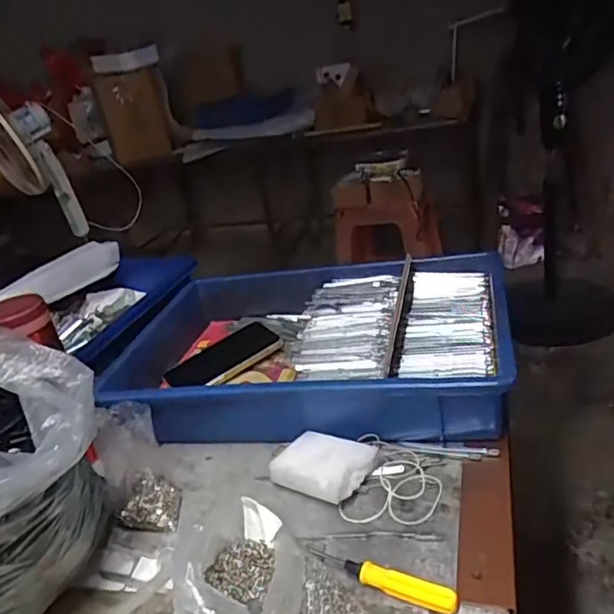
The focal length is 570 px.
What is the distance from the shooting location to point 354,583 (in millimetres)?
419

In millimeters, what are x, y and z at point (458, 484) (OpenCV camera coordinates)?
(129, 151, 486)

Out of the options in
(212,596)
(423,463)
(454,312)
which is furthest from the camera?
(454,312)

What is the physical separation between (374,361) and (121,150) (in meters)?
1.885

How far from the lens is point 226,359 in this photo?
28.23 inches

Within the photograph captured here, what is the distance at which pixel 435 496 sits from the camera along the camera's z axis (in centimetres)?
47.5

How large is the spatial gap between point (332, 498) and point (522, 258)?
1834 mm

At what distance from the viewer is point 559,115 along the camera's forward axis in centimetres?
148.3

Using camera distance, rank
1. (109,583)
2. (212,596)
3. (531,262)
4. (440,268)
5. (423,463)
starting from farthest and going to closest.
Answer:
(531,262) → (440,268) → (423,463) → (109,583) → (212,596)

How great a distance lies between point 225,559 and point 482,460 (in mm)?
232

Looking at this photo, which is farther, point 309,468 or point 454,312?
point 454,312

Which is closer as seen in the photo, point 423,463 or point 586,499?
point 423,463

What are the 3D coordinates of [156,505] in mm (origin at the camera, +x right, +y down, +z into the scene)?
(-135, 177, 510)

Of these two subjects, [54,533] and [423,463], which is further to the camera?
[423,463]

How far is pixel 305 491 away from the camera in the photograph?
0.497 metres

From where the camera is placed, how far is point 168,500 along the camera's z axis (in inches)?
20.29

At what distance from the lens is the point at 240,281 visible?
799 millimetres

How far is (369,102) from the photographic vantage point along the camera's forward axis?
1951mm

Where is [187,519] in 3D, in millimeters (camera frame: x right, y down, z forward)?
(-107, 190, 511)

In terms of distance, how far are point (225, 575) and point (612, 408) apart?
122.4 cm

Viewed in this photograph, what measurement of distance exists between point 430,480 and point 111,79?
1.794m

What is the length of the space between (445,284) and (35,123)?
1491 millimetres

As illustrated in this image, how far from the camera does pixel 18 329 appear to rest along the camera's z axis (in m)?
0.533
